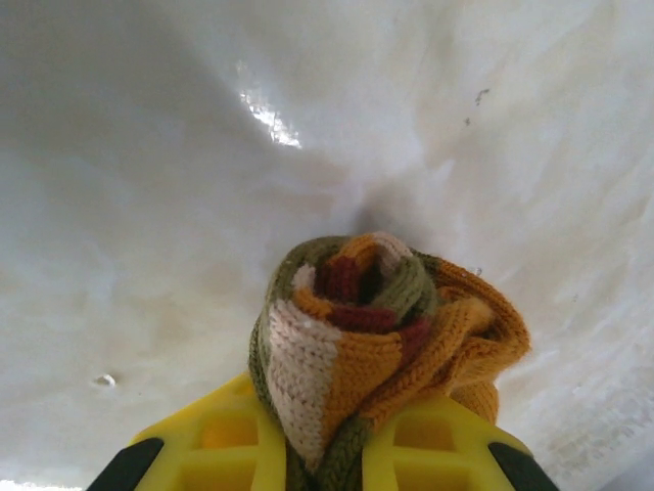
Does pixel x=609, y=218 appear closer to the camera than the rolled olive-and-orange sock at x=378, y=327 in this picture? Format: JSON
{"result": false}
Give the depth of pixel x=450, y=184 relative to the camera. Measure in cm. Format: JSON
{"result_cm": 9.9}
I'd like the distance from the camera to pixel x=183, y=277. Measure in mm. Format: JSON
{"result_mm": 84}
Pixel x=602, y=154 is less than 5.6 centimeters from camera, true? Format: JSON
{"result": false}
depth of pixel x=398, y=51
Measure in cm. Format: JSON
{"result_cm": 7.4}
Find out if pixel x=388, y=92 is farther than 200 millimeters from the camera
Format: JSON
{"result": false}
